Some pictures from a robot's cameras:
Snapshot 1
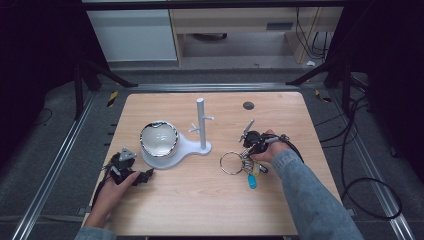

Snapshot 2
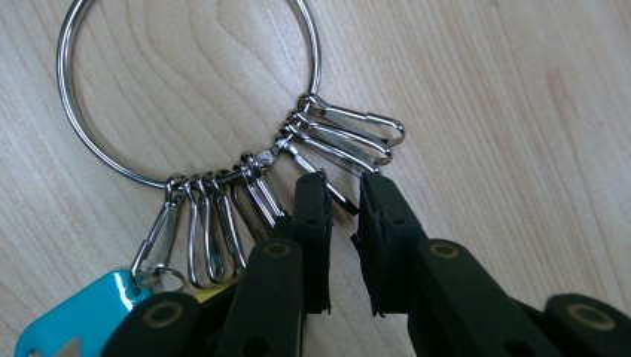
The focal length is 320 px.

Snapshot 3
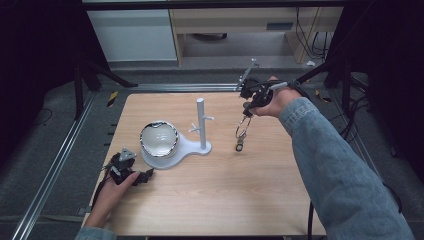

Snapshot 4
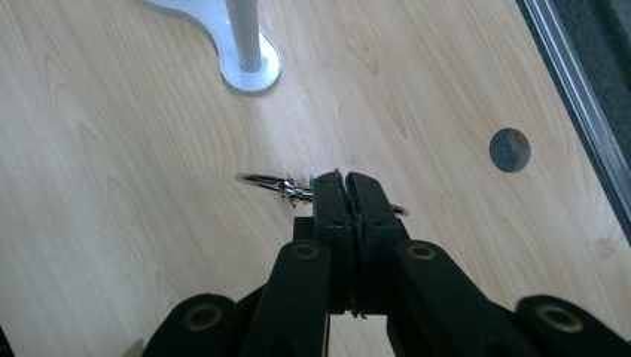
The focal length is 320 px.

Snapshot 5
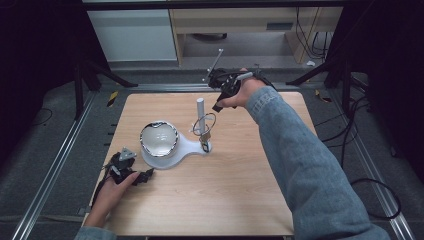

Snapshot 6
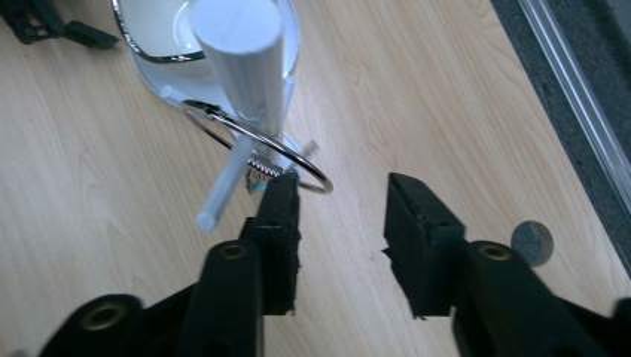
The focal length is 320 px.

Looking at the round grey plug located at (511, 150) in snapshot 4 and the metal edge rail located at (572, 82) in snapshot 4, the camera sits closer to the round grey plug.
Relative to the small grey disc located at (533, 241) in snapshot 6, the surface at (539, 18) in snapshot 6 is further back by 27.6 inches.
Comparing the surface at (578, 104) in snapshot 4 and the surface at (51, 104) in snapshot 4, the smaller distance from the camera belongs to the surface at (51, 104) in snapshot 4.
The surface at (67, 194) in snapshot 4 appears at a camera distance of 11.4 inches.
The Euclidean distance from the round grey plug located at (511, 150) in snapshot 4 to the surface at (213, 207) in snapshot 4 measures 12.7 inches.
